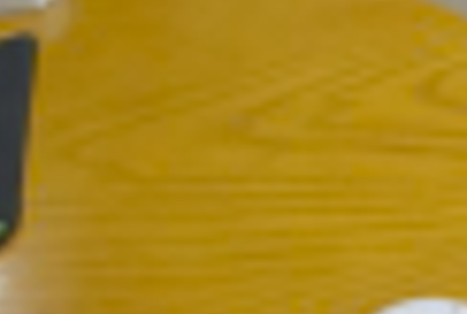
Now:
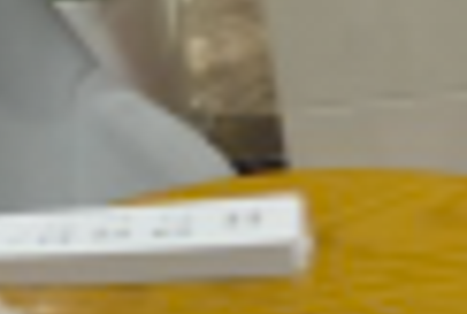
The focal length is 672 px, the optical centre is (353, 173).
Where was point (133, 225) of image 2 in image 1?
out of view
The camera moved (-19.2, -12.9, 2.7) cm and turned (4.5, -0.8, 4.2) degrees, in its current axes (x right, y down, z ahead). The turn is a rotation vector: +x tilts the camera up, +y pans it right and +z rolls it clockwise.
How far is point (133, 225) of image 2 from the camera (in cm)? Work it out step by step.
In image 1: out of view, so can't triangulate
Estimated depth: about 42.6 cm
